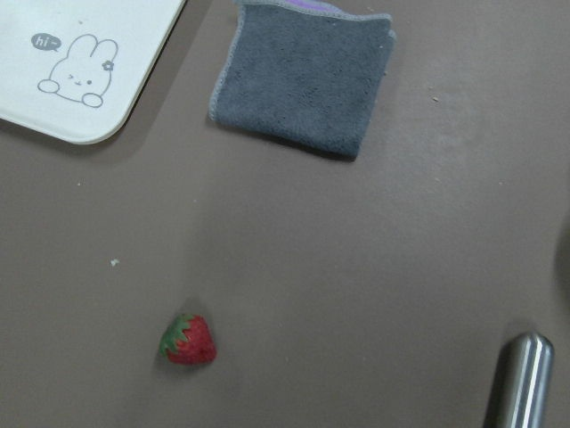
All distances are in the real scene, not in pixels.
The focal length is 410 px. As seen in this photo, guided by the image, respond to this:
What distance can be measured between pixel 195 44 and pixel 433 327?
292mm

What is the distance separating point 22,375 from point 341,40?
1.121ft

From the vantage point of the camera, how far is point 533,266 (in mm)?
290

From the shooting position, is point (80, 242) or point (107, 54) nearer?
point (80, 242)

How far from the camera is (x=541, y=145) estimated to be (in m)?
0.314

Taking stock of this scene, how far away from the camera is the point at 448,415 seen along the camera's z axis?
0.266 meters

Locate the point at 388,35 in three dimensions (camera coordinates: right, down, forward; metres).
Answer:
(0.082, -0.142, 0.331)

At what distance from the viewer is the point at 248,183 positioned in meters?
0.314

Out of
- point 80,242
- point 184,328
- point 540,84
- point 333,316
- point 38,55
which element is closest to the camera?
point 184,328

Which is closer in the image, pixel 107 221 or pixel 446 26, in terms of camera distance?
pixel 107 221

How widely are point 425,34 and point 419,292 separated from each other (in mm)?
214

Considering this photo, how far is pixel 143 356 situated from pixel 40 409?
7.5cm

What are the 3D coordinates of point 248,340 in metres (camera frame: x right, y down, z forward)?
(-0.026, 0.088, 0.283)

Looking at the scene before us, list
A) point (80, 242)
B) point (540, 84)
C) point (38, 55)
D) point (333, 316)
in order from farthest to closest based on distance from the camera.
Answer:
point (38, 55) > point (540, 84) > point (80, 242) > point (333, 316)

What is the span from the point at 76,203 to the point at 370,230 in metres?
0.223

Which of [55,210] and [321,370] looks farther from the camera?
[55,210]

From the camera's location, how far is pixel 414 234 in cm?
29.9

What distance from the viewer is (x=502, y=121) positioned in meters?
0.320

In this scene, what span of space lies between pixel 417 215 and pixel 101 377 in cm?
24.9

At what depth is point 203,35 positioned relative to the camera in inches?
13.84

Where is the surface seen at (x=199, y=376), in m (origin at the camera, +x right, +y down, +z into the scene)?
(-0.058, 0.111, 0.278)

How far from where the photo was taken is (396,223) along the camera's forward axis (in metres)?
0.301

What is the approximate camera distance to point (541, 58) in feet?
1.097
